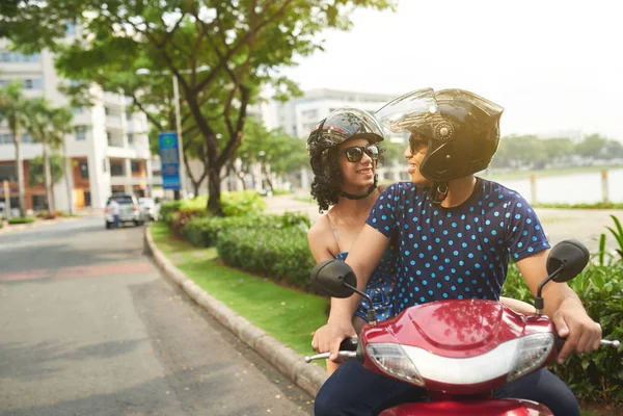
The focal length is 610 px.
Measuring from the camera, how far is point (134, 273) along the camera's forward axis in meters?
12.0

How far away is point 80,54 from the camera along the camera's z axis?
15898 millimetres

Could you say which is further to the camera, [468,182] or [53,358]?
[53,358]

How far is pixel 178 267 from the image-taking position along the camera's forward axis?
11.4 meters

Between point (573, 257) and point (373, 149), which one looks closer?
point (573, 257)

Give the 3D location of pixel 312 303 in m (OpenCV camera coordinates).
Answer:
(0.01, 1.09, 6.98)

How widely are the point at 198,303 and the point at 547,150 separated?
34.3ft

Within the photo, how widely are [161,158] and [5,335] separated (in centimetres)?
1283

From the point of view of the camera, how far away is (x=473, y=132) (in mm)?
1989

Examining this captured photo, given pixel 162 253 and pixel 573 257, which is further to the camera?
pixel 162 253

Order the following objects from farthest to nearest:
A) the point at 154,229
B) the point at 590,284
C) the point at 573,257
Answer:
1. the point at 154,229
2. the point at 590,284
3. the point at 573,257

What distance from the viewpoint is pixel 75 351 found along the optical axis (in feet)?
19.4

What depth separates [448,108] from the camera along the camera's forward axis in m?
1.98

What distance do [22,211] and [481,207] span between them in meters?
46.1

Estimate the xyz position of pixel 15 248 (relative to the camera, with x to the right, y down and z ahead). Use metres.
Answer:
(-9.88, 1.33, 20.22)

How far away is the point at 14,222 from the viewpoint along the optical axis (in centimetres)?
4034

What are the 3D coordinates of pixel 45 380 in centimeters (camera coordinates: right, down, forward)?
(-217, 140, 495)

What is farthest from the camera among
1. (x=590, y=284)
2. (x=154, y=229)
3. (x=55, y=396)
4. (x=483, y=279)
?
(x=154, y=229)

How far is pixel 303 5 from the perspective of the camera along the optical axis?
1391cm

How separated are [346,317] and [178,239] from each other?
16.0m

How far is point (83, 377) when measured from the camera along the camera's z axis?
500cm

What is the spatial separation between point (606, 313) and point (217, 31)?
14.1 meters

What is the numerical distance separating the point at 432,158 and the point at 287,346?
11.6 ft
